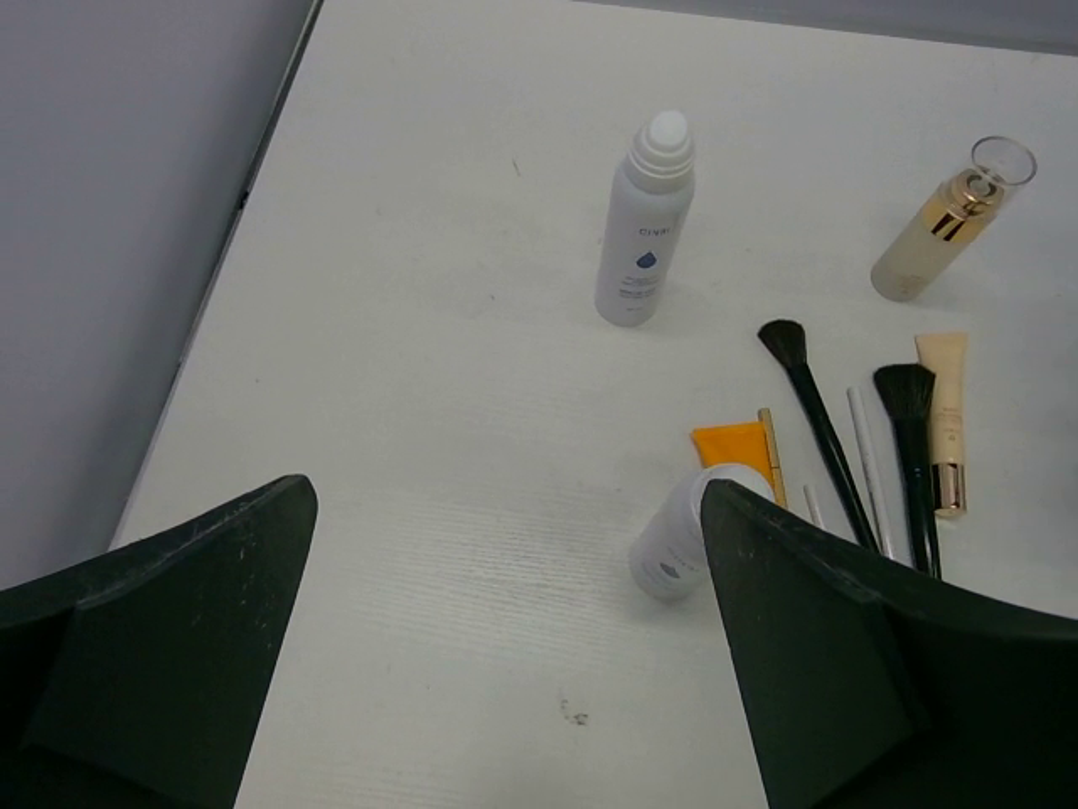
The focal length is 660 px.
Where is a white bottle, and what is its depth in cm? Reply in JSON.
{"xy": [652, 189], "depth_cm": 32.0}
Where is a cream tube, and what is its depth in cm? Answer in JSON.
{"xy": [940, 353], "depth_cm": 42.5}
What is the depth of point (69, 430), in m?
0.394
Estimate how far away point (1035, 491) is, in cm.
39.6
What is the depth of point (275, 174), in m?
0.490
